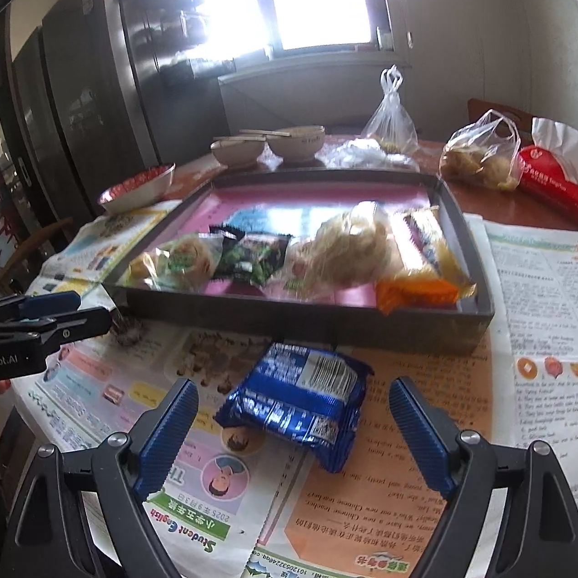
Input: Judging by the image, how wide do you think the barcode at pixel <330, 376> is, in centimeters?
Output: 2.7 centimeters.
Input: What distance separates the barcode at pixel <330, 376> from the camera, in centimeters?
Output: 13.9 centimeters.
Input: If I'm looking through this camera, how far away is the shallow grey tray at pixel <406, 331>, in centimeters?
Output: 15.2 centimeters.
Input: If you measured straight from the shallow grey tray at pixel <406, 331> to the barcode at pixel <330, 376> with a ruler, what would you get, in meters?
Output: 0.052 meters.
